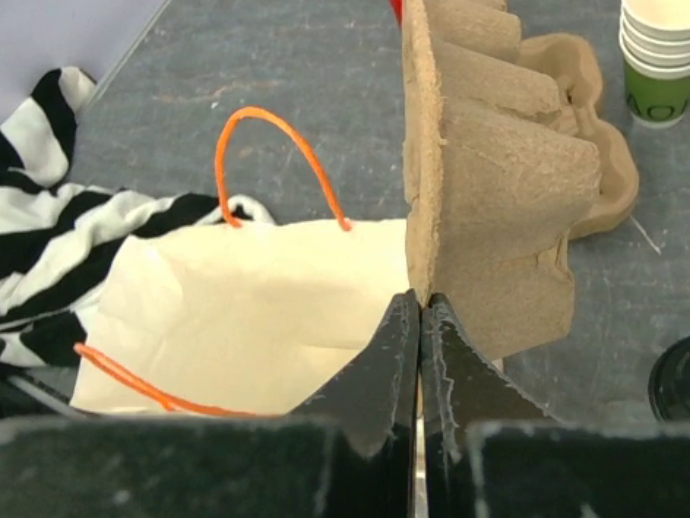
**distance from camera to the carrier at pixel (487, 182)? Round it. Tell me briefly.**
Estimated at 13 centimetres.

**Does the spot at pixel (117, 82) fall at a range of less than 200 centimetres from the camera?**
yes

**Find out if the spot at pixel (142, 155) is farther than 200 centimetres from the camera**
no

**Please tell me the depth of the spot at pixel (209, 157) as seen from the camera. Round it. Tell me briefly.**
80 centimetres or so.

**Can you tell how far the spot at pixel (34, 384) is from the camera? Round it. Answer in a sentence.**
The camera is 74 centimetres from the spot at pixel (34, 384).

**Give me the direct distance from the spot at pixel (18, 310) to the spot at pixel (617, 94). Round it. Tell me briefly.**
Somewhere around 70 centimetres.

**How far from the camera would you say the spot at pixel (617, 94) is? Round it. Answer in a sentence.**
Its depth is about 65 centimetres.

